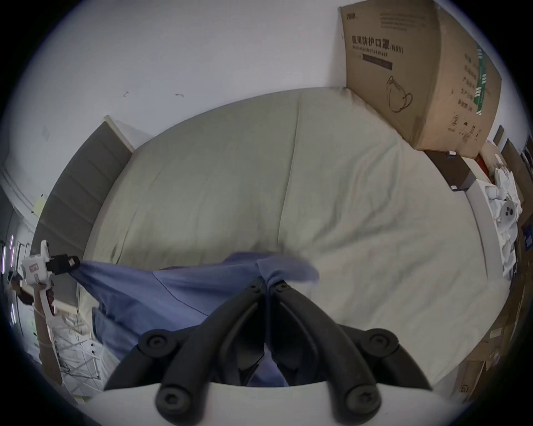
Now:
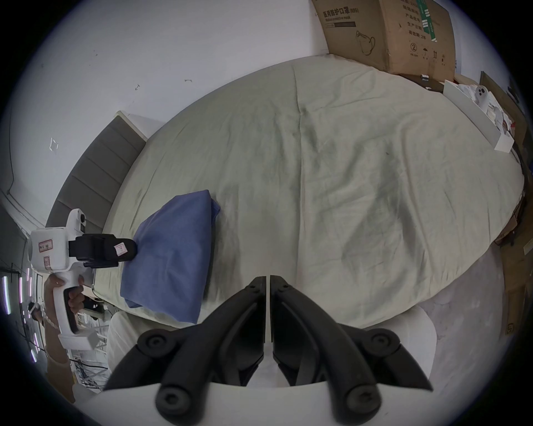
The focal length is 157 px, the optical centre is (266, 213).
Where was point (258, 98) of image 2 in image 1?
[241, 170]
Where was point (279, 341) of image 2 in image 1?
on the gripper
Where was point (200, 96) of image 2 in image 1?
[191, 114]
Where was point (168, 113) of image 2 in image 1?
[156, 127]
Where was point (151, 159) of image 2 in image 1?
[127, 201]
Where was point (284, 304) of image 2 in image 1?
on the gripper
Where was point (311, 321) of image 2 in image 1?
on the gripper
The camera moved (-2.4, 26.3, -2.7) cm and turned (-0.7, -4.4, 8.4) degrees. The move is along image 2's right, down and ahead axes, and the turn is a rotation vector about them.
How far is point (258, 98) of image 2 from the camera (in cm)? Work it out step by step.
Match in image 1: (241, 170)
Lens distortion: too large to triangulate
Depth by eye ≈ 41.4 cm
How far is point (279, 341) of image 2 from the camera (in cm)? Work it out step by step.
Match in image 1: it moves with the camera, so can't triangulate
Depth by eye ≈ 7.5 cm
